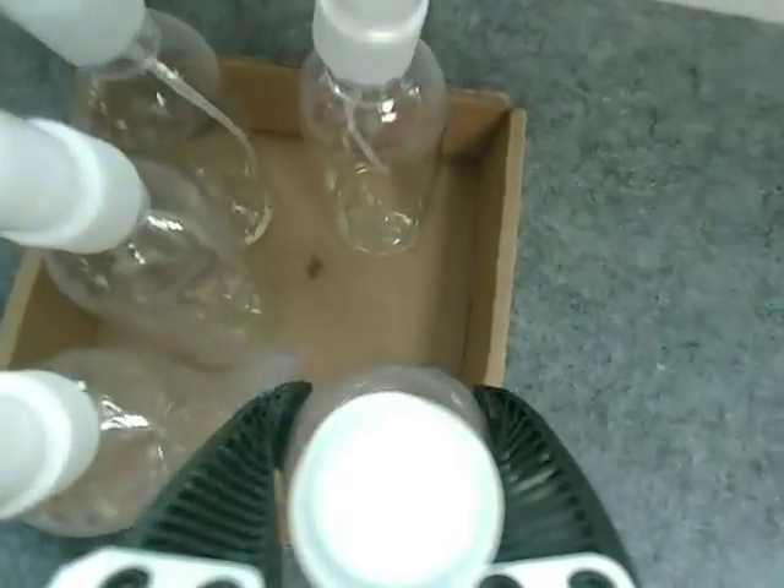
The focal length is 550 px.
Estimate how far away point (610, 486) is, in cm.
20.2
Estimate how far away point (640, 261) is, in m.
0.227
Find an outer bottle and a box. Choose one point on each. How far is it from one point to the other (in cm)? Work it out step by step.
Outer bottle: at (140, 254), depth ≈ 12.5 cm
Box: at (429, 305), depth ≈ 21.9 cm
Gap in the image plane ≈ 7.1 cm
Depth gap = 21.9 - 12.5 = 9.4 cm
Distance = √(gap in the image plane² + depth gap²) = √(7.1² + 9.4²) = 11.8 cm
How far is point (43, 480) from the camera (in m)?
0.082
